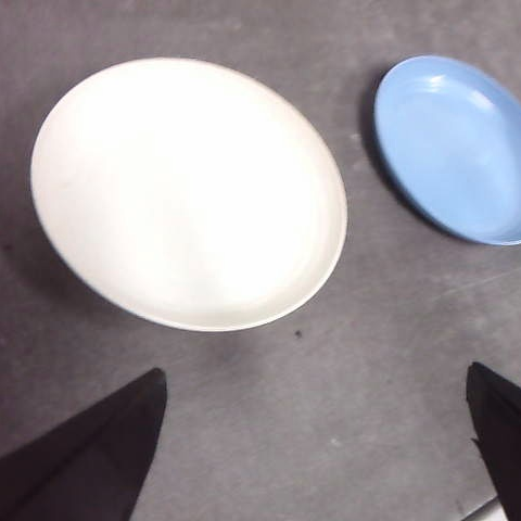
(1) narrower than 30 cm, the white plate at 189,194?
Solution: Yes
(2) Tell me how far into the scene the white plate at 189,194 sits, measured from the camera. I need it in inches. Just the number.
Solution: 13.5
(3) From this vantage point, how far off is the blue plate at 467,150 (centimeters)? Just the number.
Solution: 47.7
